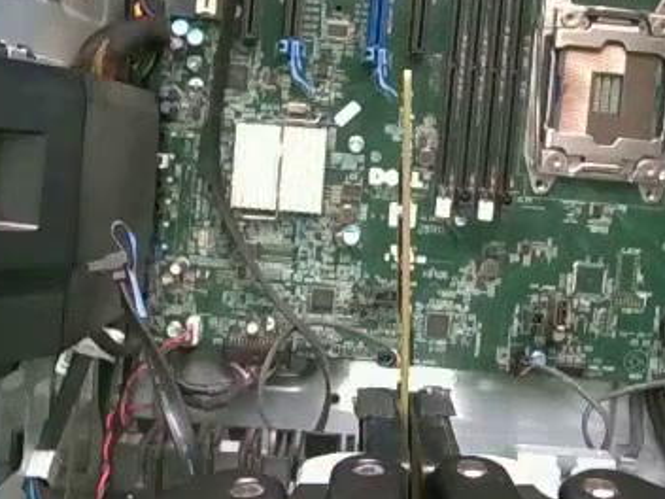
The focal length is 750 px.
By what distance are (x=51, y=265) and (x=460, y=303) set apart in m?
0.20

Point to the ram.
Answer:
(405, 263)

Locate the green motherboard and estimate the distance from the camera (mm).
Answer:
(329, 246), 374 mm

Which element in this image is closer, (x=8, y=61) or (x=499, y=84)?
(x=8, y=61)

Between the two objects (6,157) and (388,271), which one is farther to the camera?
(388,271)

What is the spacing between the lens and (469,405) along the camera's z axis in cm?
39.7

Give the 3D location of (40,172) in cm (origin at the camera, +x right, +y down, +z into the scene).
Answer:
(-9.5, -2.5, 24.5)

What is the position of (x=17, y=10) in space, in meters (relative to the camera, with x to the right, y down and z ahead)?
(-0.107, -0.081, 0.250)

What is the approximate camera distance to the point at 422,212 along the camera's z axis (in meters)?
0.37

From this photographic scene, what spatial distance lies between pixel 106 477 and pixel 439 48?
258 mm

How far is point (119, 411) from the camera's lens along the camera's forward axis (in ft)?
1.20

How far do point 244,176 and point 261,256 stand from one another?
0.04m

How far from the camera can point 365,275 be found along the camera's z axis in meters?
0.38

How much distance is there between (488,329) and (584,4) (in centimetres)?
16.9

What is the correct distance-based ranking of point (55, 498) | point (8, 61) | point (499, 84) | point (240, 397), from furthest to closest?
1. point (240, 397)
2. point (499, 84)
3. point (55, 498)
4. point (8, 61)

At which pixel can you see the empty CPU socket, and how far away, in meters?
[609, 104], 0.358 meters

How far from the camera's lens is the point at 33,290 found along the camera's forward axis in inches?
9.98

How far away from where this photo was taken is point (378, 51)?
0.35 meters

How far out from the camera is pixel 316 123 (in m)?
0.36

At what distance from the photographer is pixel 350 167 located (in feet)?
1.21
